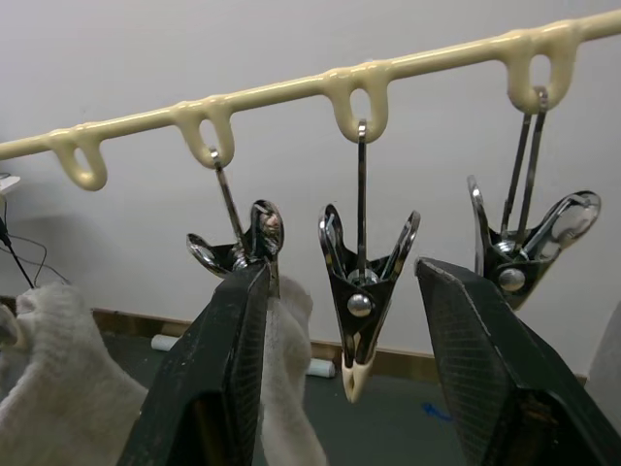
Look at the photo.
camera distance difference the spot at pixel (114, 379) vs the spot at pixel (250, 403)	3.4 inches
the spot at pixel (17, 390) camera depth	5.0 inches
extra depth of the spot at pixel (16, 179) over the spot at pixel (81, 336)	25.3 inches
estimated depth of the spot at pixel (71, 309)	5.9 inches
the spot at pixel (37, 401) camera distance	5.2 inches
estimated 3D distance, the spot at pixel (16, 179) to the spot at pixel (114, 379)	33.3 inches
